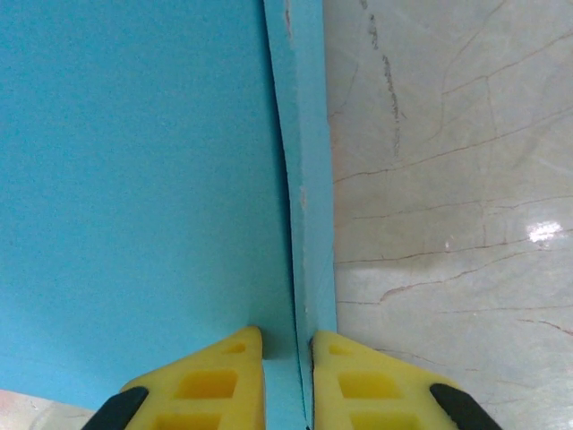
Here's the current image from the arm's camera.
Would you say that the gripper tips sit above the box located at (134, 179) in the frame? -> No.
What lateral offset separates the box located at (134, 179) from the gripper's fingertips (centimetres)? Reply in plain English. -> To line the gripper up with the box located at (134, 179), it needs to move 3.6 cm left.
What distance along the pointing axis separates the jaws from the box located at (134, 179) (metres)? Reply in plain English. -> Along where the gripper points, the separation between its tips and the box located at (134, 179) is 0.009 m.
